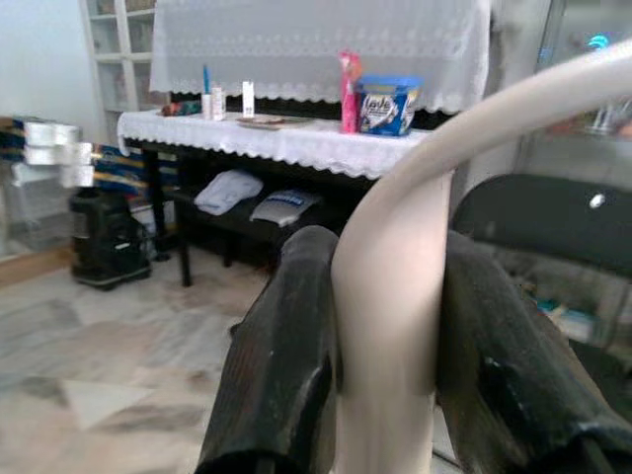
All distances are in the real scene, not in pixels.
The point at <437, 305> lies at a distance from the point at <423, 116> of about 1265 millimeters.
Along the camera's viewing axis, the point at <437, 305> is 71 millimeters out.
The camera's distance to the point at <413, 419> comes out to 79 millimeters.
